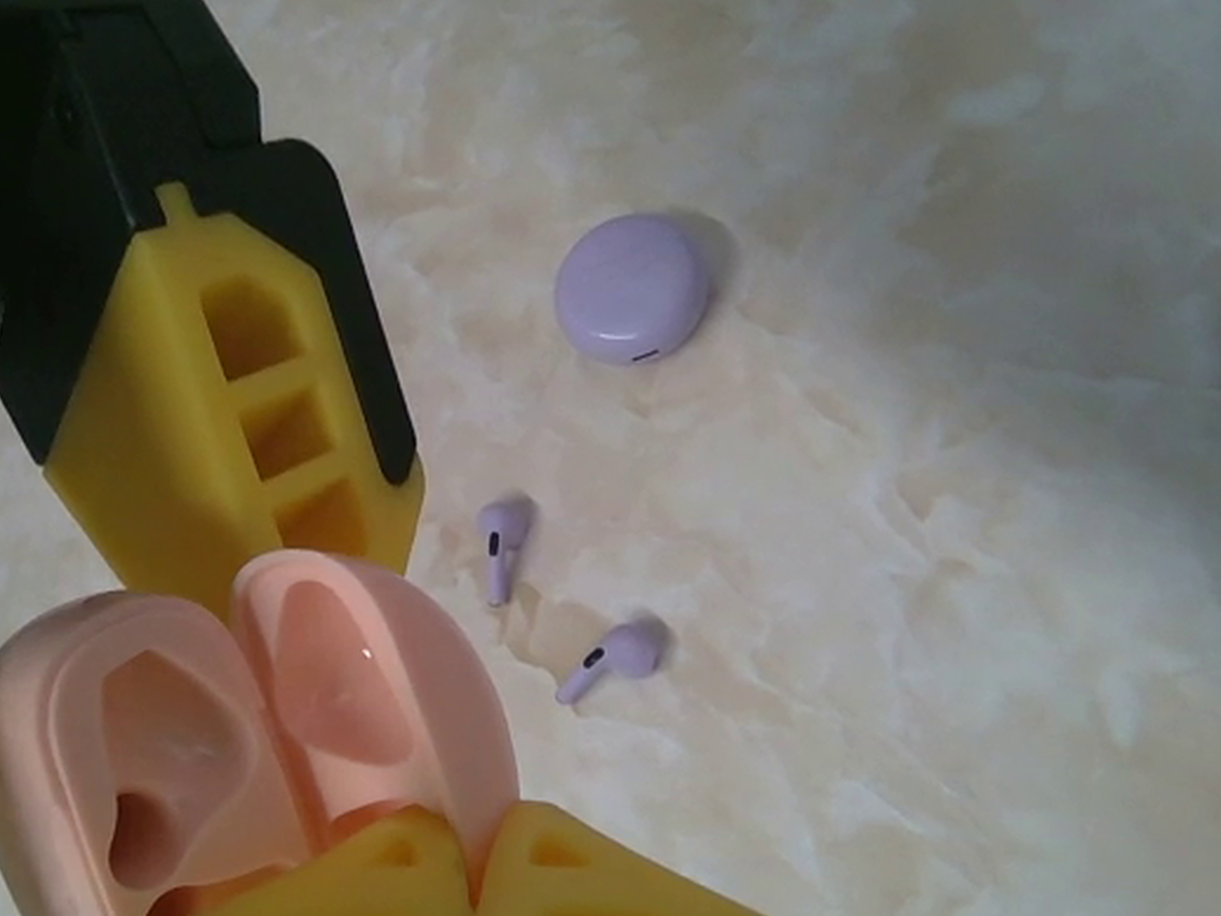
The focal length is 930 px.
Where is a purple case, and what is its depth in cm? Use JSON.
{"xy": [638, 288], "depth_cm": 28.6}
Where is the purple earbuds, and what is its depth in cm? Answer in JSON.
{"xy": [612, 658], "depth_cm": 26.5}
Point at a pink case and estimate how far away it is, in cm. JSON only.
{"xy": [170, 759], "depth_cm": 8.7}
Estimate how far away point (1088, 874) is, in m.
0.21
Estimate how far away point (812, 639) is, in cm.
25.2
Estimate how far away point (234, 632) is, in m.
0.09
